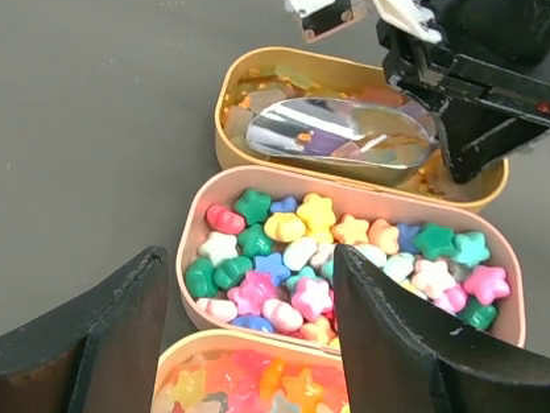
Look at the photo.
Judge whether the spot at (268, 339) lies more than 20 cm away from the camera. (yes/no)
Yes
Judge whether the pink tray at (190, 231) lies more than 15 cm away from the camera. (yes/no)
Yes
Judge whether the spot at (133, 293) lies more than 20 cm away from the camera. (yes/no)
No
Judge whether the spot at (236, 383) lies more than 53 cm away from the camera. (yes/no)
No
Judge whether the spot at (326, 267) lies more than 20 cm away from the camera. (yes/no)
Yes
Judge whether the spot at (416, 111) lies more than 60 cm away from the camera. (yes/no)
No
